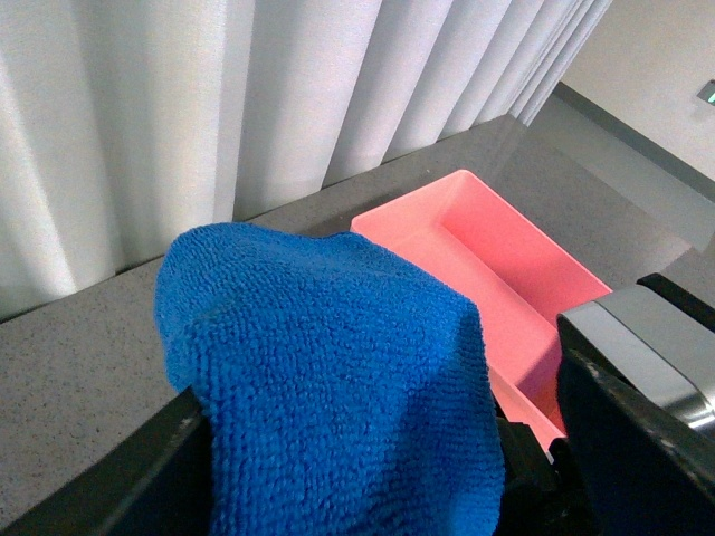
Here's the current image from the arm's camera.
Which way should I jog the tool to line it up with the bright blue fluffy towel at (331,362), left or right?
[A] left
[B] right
[A]

